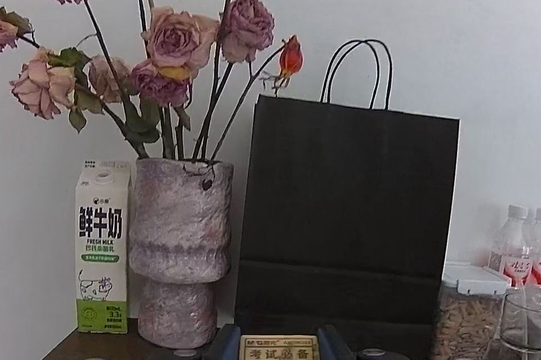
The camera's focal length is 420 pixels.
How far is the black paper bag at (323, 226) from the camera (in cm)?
50.7
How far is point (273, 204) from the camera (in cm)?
48.8
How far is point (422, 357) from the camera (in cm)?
50.9
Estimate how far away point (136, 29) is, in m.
0.547
